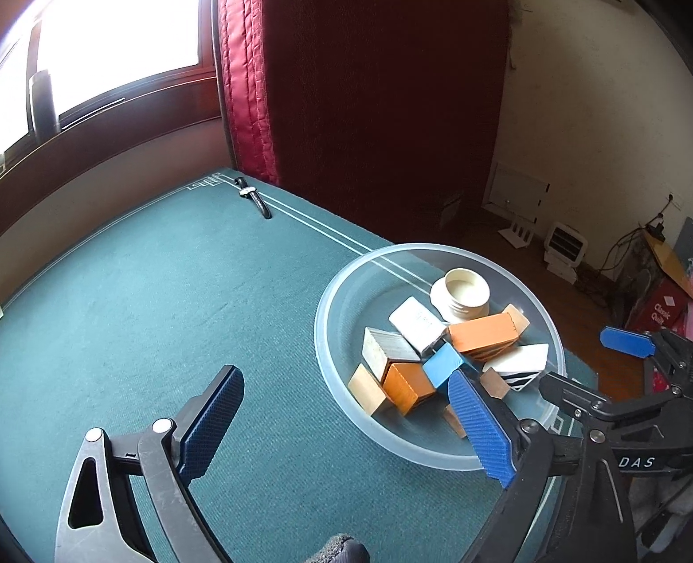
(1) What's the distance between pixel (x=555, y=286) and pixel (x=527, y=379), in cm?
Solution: 159.7 centimeters
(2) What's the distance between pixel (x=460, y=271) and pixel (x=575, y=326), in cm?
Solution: 141.7 centimeters
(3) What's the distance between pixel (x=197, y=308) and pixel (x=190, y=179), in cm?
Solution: 42.1 centimeters
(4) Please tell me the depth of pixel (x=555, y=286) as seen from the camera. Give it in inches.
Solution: 51.7 inches
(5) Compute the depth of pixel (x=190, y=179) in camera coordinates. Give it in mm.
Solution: 516 millimeters
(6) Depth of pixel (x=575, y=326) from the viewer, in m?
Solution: 1.086 meters
